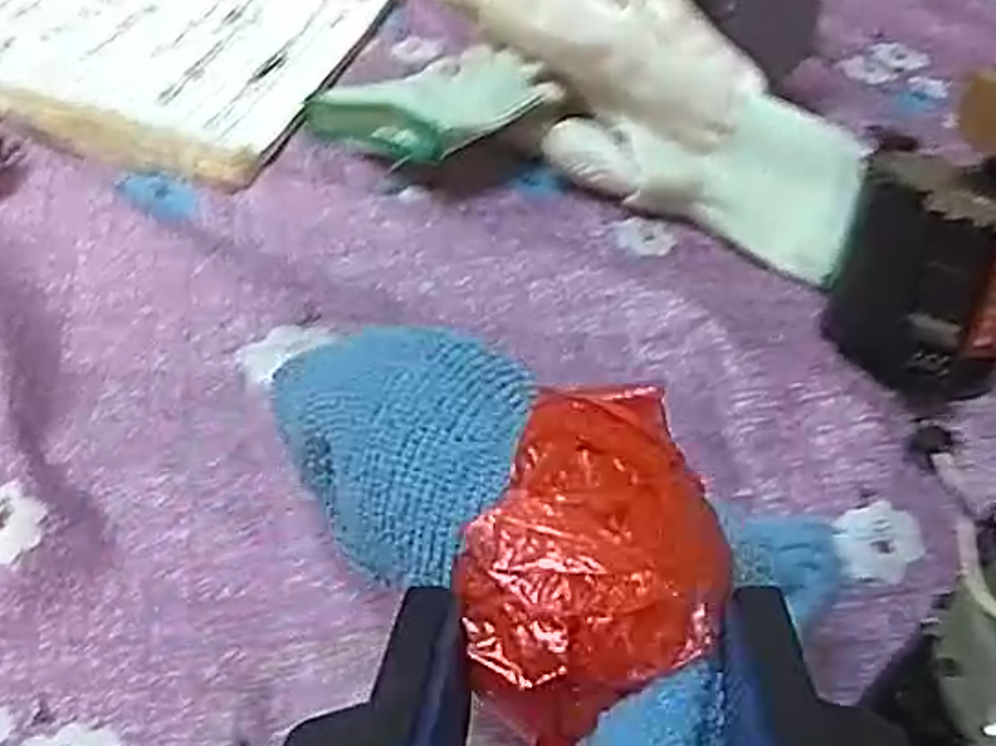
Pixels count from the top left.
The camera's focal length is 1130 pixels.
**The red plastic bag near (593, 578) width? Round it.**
About 1 inch.

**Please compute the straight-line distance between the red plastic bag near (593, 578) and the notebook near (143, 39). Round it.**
About 13 inches.

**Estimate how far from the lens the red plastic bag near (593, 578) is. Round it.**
About 4 inches.

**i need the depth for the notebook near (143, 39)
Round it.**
About 15 inches.

